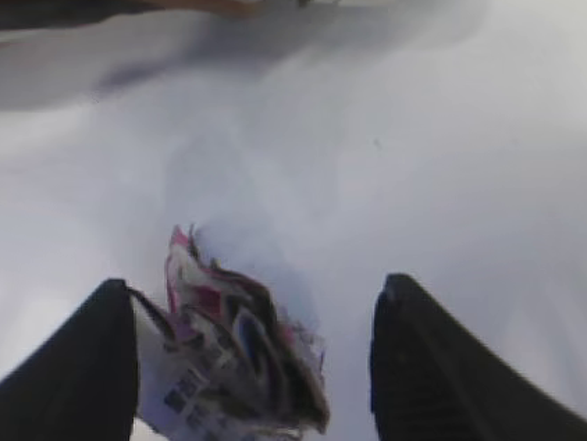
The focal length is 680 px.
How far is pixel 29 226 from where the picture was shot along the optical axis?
14.8cm

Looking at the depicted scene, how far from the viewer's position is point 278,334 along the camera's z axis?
0.397 ft

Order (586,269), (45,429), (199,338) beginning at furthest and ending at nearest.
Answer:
1. (586,269)
2. (199,338)
3. (45,429)

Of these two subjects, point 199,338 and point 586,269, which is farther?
point 586,269

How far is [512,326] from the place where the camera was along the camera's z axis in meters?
0.157

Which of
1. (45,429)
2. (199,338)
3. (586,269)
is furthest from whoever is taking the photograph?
(586,269)

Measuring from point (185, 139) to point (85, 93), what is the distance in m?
0.025

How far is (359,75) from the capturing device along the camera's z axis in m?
0.154

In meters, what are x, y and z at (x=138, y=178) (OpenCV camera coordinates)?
(-0.034, -0.009, 0.150)

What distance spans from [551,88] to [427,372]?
0.300 ft

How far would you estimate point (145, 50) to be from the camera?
0.150m

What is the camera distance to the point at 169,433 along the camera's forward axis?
0.427 feet

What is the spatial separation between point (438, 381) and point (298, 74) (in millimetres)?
84

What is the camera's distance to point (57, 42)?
0.148 metres

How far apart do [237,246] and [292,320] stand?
20 mm

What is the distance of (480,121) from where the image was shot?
0.513ft

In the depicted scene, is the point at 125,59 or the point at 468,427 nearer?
the point at 468,427

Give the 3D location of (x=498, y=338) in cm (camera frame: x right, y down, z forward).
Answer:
(4.5, 2.6, 15.7)

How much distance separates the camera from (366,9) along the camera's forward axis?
15.4 centimetres

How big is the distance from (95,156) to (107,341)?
62mm

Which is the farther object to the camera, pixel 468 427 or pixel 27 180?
pixel 27 180

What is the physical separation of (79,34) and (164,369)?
7.6 cm

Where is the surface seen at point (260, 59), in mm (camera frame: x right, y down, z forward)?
(-7, -37, 152)
